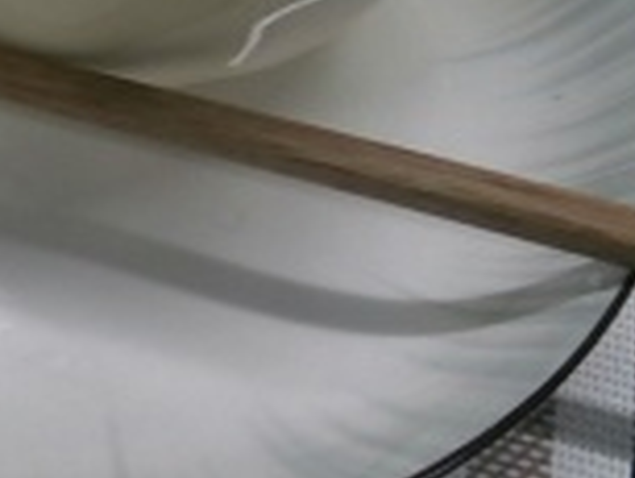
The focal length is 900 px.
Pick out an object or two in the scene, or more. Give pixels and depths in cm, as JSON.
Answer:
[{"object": "chopstick", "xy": [101, 97], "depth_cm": 11.1}, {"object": "plate", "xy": [60, 388], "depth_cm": 11.8}]

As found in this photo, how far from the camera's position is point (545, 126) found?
0.485 feet

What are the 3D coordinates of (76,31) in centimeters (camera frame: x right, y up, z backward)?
(-2.9, 2.5, -10.5)

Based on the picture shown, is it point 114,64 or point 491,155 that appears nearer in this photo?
point 114,64

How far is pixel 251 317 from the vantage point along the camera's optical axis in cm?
13.0

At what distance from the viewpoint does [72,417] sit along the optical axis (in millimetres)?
115

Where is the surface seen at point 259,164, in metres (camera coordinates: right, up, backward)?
(-0.007, 0.009, -0.113)

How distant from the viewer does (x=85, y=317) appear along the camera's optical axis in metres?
0.12

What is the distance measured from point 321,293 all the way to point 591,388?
0.140ft

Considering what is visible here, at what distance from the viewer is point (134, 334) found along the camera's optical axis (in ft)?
0.41

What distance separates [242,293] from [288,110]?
3.5cm

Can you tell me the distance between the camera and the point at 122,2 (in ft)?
0.33

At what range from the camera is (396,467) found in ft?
0.33

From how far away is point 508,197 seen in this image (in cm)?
11.2

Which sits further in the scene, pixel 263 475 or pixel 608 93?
pixel 608 93

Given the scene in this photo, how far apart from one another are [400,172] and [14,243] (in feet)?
0.19

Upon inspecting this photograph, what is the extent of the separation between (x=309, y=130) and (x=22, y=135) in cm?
5.2

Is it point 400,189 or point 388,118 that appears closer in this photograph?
point 400,189
